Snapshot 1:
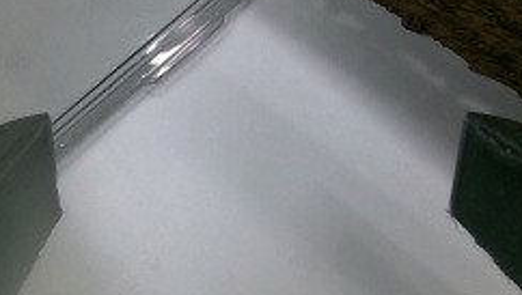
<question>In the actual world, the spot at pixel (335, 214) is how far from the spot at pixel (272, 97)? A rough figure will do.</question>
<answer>47 millimetres.</answer>
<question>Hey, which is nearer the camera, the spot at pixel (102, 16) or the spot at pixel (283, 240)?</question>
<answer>The spot at pixel (283, 240).</answer>
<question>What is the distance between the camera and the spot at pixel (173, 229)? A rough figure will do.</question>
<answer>159 millimetres.</answer>
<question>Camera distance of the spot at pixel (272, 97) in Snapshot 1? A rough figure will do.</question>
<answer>172 millimetres.</answer>
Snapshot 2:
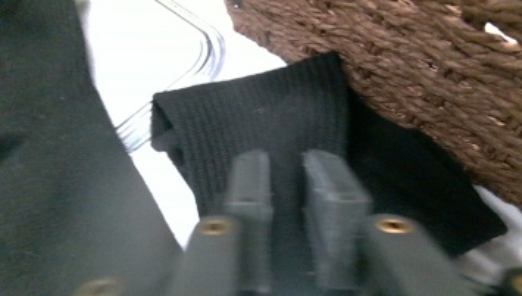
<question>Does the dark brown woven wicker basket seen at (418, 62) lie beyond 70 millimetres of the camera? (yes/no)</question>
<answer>Yes.</answer>
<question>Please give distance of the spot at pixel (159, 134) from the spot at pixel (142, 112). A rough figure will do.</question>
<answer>48 millimetres.</answer>
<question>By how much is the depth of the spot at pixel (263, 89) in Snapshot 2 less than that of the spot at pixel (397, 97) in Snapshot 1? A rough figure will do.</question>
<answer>56 millimetres.</answer>
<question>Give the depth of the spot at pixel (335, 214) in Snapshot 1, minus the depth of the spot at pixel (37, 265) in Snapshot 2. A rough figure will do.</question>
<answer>58 millimetres.</answer>
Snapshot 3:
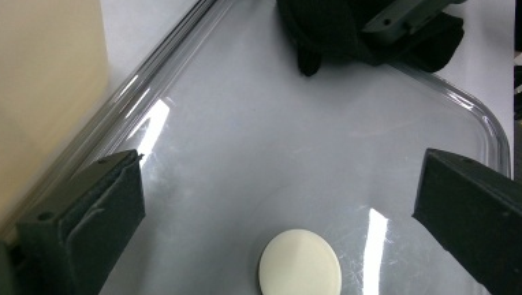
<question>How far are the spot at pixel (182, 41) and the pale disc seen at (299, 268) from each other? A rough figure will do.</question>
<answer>122 millimetres.</answer>
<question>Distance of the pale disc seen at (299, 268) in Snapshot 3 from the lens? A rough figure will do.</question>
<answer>120 millimetres.</answer>
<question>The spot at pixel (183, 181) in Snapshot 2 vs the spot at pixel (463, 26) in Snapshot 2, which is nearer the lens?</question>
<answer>The spot at pixel (463, 26) in Snapshot 2.</answer>
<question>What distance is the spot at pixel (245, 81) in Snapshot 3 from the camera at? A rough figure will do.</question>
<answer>153 millimetres.</answer>
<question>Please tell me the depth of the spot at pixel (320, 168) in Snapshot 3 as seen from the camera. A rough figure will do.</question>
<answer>146 millimetres.</answer>
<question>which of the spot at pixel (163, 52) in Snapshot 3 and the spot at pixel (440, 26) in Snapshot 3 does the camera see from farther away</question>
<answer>The spot at pixel (440, 26) in Snapshot 3.</answer>
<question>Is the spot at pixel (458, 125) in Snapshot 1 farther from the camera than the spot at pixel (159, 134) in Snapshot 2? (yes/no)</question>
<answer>Yes.</answer>
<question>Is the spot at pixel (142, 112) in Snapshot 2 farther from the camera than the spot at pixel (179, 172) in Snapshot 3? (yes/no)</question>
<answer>Yes.</answer>
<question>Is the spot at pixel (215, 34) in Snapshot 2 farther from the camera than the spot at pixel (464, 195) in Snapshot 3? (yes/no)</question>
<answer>Yes.</answer>
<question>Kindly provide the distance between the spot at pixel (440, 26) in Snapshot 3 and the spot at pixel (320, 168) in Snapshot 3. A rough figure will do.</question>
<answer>111 millimetres.</answer>
